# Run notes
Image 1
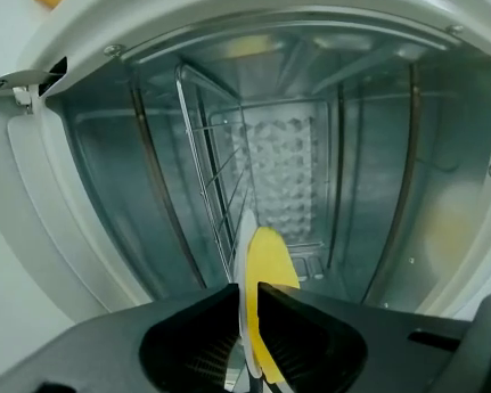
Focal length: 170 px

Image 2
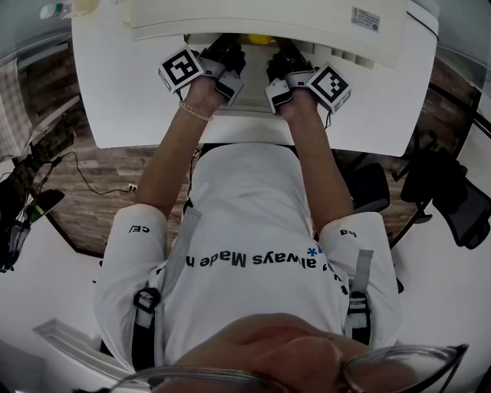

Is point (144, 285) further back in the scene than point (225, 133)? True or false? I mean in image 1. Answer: False.
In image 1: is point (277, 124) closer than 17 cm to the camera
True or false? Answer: False.
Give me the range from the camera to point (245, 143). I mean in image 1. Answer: 26.3 cm.
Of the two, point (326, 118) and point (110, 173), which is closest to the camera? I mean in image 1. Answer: Point (110, 173).
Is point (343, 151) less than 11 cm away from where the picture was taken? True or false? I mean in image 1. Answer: False.
